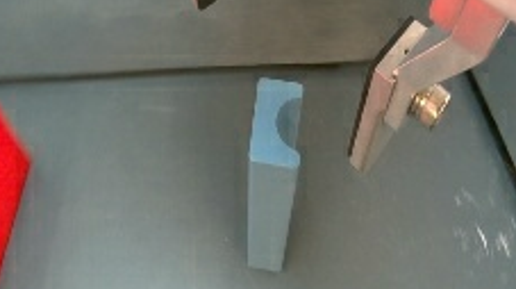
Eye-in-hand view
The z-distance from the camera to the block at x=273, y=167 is 0.161 m.
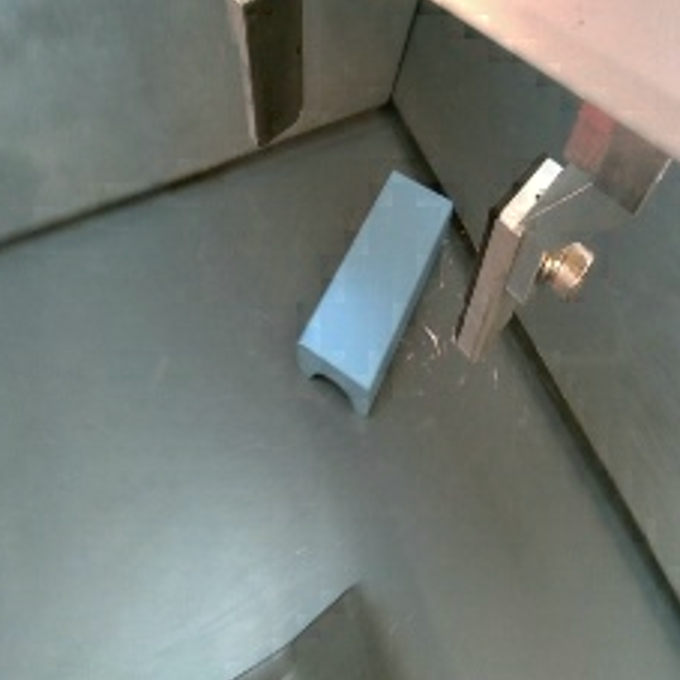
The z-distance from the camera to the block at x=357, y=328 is 0.223 m.
